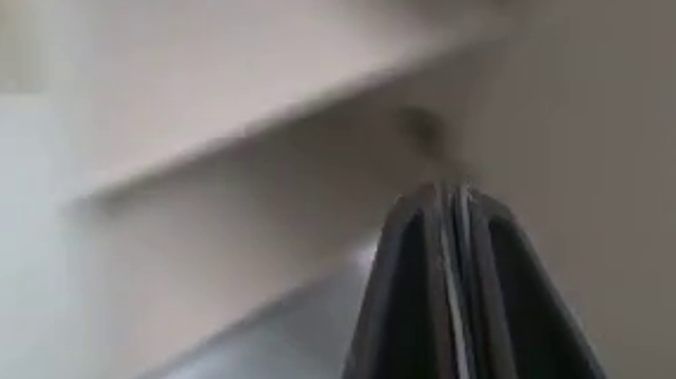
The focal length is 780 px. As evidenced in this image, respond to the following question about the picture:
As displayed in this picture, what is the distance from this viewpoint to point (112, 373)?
0.628 metres

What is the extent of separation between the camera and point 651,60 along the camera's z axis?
0.540 m

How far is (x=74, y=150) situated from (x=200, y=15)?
19.6 centimetres

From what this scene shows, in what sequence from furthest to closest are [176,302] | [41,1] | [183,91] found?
[176,302], [183,91], [41,1]

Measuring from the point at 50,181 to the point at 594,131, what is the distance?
407 millimetres

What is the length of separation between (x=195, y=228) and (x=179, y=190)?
4.3 centimetres

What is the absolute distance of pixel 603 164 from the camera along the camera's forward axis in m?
0.611

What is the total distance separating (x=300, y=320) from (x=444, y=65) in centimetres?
31.9

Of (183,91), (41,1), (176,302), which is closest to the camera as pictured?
(41,1)

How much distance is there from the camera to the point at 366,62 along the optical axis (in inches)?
21.38

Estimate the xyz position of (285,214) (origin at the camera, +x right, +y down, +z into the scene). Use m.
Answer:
(-0.050, 0.025, 0.767)

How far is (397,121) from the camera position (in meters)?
0.771

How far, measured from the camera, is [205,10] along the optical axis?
0.537 m

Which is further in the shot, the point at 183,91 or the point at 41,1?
the point at 183,91

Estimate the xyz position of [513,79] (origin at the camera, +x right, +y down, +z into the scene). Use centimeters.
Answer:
(14.4, -9.0, 63.6)

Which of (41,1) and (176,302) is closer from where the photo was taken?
(41,1)

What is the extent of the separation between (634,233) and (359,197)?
0.287 metres

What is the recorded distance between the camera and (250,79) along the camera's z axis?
50.8 cm

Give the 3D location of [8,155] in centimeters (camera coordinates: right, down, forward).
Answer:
(-13.9, -1.4, 34.1)

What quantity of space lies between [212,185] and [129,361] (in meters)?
0.193

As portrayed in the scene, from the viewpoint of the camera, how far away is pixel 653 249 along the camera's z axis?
0.614m

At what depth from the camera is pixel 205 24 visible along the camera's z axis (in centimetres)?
52.8
